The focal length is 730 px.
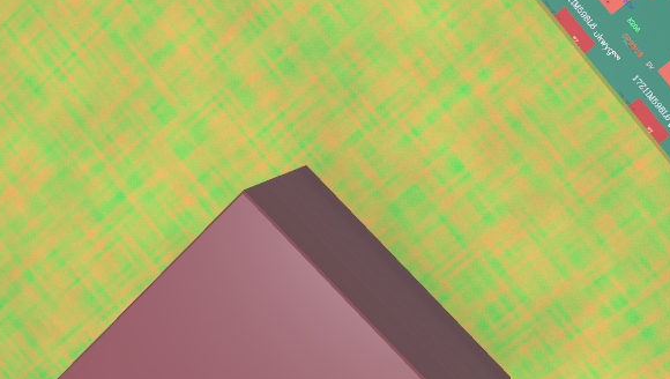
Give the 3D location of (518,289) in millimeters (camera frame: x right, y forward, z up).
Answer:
(82, 325, -45)

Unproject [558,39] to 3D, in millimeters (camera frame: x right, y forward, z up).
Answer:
(96, 308, 64)

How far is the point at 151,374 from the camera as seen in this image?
26.6 cm

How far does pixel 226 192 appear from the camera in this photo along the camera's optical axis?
13.67 inches

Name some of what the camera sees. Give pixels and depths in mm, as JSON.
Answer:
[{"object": "box", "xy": [281, 344], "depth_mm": 255}]

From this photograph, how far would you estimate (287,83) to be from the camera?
33.5 cm

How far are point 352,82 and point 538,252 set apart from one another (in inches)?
4.43

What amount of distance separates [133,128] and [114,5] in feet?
0.189

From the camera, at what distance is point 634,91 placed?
1.022m

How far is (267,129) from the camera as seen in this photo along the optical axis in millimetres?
339

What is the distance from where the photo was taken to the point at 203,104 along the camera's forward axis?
34.4 cm

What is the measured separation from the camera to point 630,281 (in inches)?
12.40

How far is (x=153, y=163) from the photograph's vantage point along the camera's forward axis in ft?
1.157
